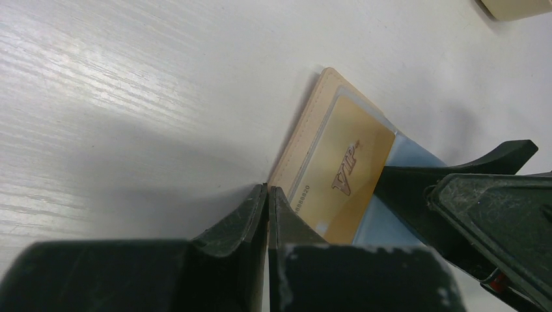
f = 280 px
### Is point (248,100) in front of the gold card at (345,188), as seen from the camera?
yes

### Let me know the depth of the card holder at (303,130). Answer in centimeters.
Looking through the camera, the card holder at (303,130) is about 15.9 centimeters away.

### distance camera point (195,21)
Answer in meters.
The distance from the camera to point (195,21) is 0.128 meters.

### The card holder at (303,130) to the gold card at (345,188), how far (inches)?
Taking depth into account, the card holder at (303,130) and the gold card at (345,188) are 1.9 inches apart.

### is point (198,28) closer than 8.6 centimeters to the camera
no

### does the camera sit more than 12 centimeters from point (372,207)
yes

